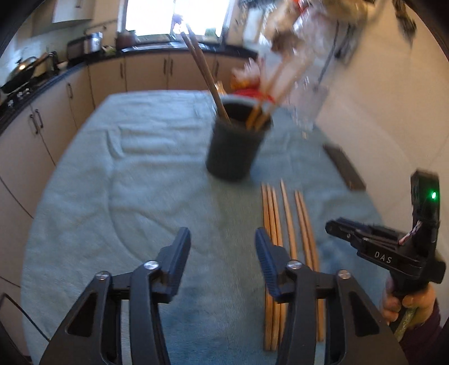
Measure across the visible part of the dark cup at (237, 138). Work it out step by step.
Physical span ≈ 6.5 cm
Opposite edges: (213, 130), (259, 146)
Apparent span = sqrt((259 - 213)^2 + (146 - 130)^2) = 49 px
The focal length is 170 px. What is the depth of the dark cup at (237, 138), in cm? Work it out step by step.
Depth = focal length * physical span / apparent span = 170 * 6.5 / 49 = 22.6 cm
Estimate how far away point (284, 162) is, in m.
0.33
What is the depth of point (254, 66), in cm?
99.1
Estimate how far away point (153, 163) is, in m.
0.26
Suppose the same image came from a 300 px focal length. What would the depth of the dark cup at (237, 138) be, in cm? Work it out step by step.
Depth = focal length * physical span / apparent span = 300 * 6.5 / 49 = 39.8 cm
